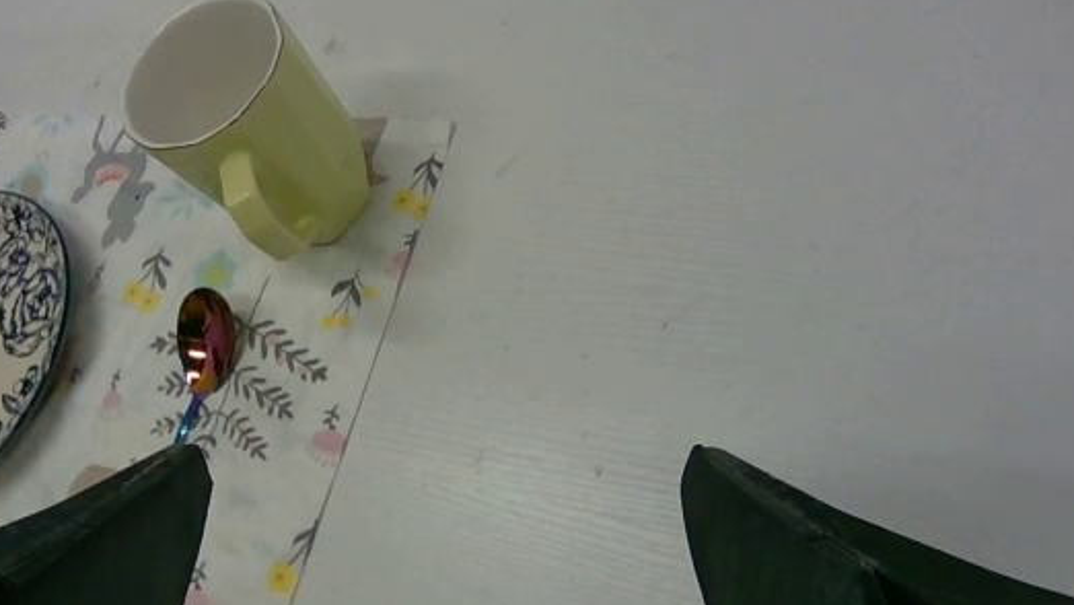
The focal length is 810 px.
If the arm reached for the image centre instead of the mug, which way would it need to shift to reach the mug, left or right?
Options: right | left
Answer:
left
With x growing to the right, is centre_x minus the mug's x greater than zero?
Options: yes | no
Answer:
yes
